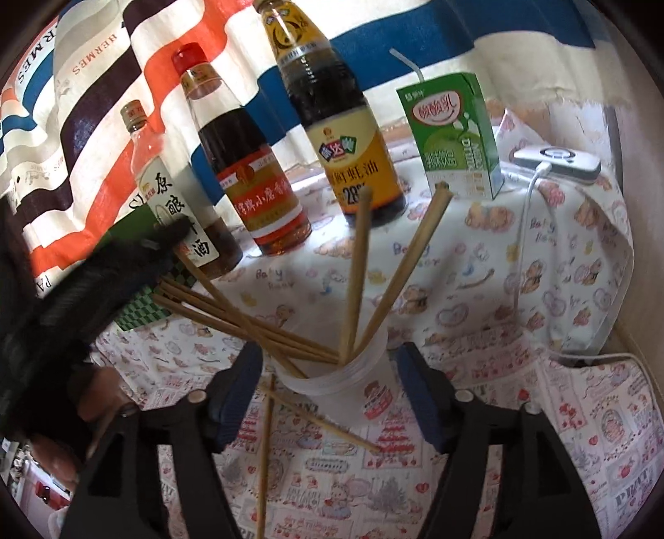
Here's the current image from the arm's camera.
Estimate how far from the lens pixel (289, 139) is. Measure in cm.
21.7
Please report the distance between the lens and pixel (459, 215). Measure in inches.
7.1
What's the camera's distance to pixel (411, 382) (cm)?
9.4
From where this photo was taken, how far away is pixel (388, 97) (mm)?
191
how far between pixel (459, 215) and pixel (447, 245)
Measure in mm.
26
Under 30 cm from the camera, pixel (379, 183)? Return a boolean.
true
